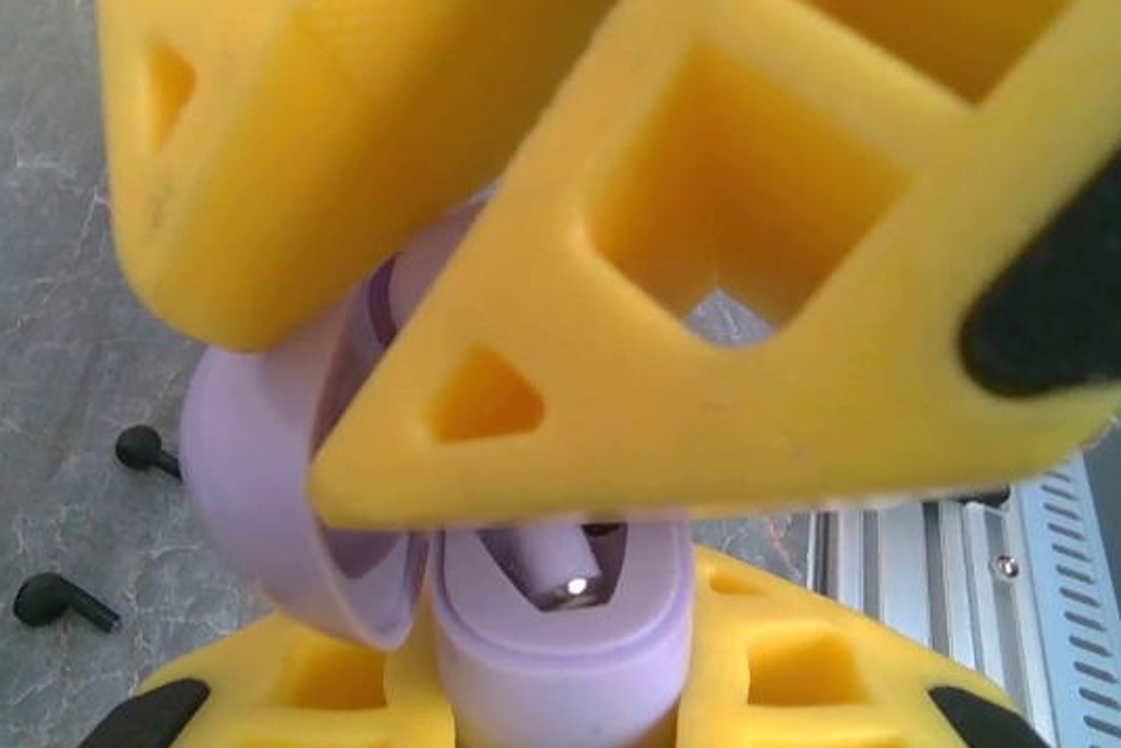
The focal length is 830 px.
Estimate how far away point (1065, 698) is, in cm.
32.7
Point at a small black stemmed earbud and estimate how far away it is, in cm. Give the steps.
Location: (45, 598)
Opposite edges: (16, 597), (103, 604)
Size in the image = √((103 - 16)² + (604 - 597)²) = 87 px
Actual size ≈ 2.7 cm
Distance = focal length × actual size / size in the image = 830 × 2.7 / 87 = 25.8 cm
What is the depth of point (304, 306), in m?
0.06
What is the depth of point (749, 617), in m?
0.08
